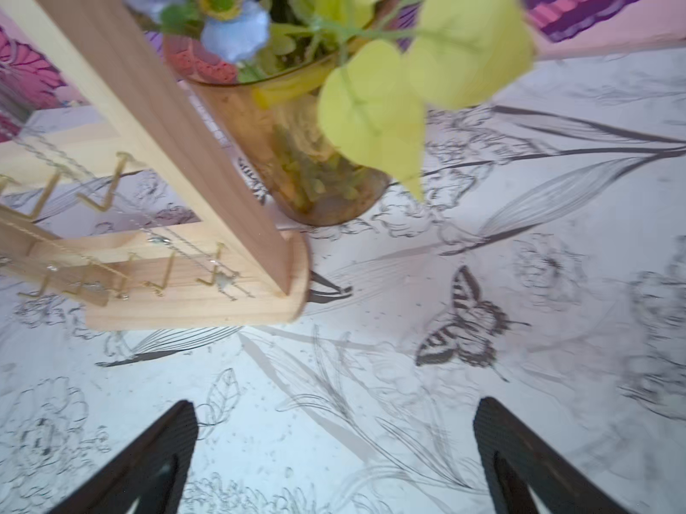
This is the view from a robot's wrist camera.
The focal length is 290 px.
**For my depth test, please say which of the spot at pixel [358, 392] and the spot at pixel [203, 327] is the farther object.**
the spot at pixel [203, 327]

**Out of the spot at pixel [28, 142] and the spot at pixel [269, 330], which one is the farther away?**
the spot at pixel [269, 330]

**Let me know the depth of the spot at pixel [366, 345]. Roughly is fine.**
around 0.25 meters

